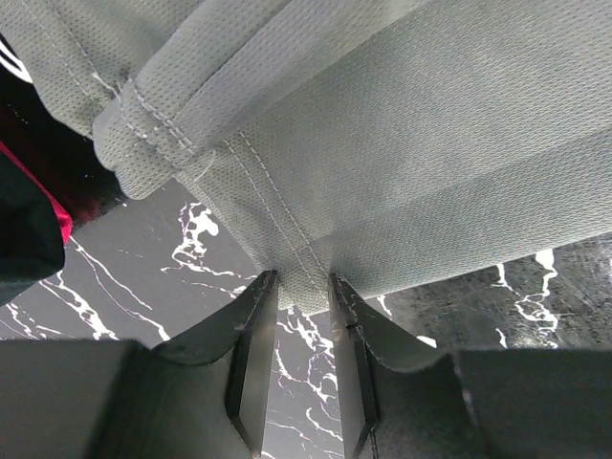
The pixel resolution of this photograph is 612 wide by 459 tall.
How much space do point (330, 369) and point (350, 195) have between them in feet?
0.37

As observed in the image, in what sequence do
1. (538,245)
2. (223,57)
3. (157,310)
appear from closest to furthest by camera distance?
(223,57) < (538,245) < (157,310)

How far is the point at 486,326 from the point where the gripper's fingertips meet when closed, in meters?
0.08

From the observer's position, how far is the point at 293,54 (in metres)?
0.09

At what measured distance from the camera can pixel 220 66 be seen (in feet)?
0.31

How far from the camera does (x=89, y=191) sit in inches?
6.42

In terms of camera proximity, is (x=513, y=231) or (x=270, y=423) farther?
(x=270, y=423)

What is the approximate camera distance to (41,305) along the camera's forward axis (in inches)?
9.15

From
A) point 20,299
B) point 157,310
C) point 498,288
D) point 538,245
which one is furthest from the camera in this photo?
point 20,299

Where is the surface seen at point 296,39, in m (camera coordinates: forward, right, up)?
(0.089, -0.003, 0.046)

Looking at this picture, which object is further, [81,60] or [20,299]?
[20,299]

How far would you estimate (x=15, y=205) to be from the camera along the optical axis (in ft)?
0.43

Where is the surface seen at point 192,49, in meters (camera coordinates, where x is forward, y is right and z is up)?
(0.094, -0.029, 0.047)

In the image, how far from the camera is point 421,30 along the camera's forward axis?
9.6 cm

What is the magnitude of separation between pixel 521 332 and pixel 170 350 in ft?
0.47

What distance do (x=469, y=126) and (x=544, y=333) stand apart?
0.324 ft

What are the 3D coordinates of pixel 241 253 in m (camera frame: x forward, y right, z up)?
(0.164, -0.029, -0.009)

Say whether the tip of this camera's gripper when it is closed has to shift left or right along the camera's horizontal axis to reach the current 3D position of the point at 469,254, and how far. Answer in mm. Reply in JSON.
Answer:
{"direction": "right", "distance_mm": 57}

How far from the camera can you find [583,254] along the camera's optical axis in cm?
12.6

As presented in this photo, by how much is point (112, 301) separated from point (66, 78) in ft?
0.44

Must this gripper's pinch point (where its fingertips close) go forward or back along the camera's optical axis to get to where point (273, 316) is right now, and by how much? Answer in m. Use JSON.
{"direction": "back", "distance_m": 0.022}

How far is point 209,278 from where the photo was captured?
17.9cm

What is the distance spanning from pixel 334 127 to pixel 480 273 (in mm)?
79

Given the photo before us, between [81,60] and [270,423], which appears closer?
[81,60]

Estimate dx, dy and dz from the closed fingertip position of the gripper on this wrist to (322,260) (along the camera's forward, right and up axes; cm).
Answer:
(-0.4, 0.8, 0.9)

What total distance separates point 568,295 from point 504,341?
35 millimetres

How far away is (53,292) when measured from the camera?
0.719 ft
